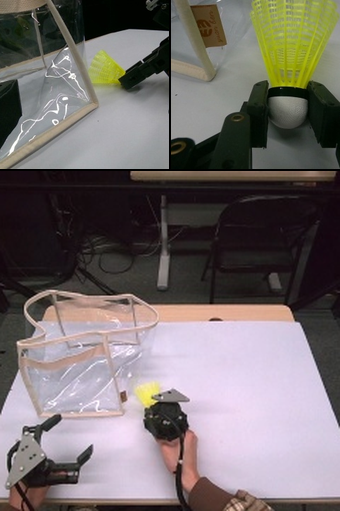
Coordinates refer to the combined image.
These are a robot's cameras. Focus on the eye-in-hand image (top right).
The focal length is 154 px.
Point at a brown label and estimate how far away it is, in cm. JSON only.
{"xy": [207, 26], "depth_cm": 11.1}
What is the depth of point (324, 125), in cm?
6.8
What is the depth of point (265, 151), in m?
0.099
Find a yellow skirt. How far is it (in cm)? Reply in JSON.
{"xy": [294, 42], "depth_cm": 7.9}
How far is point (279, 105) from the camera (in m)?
0.082
